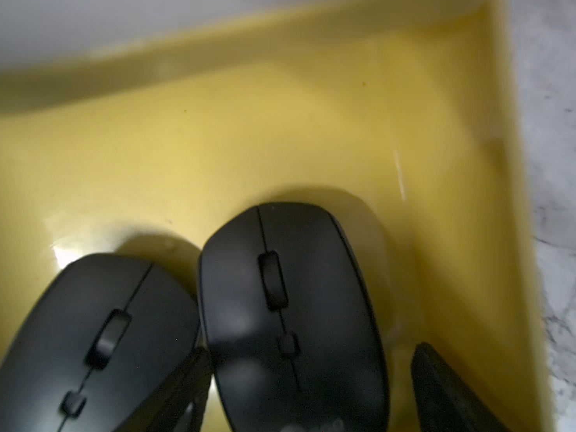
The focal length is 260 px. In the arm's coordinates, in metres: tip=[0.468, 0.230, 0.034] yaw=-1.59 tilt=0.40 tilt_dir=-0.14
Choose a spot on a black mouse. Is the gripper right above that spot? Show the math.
Black mouse: at (290, 328)
Spot straight below the gripper: (307, 365)
Gap right in the picture ≈ -0.006 m
Gap up in the picture ≈ 0.019 m
Picture right, in the arm's axes = (cos(yaw), sin(yaw)) = (cos(-1.59), sin(-1.59)) = (-0.019, -1.000)
Picture up, in the arm's axes = (-sin(yaw), cos(yaw)) = (1.000, -0.019)
Move = gap right · picture right + gap up · picture up = -0.006 · (-0.019, -1.000) + 0.019 · (1.000, -0.019) = (0.019, 0.006) m
New position = tip + move = (0.468, 0.230) + (0.019, 0.006) = (0.487, 0.236) m
Length of the move = √(0.019² + 0.006²) = 0.01992 m
Lined up (within 0.02 m)? 0.01992 < 0.02, so yes
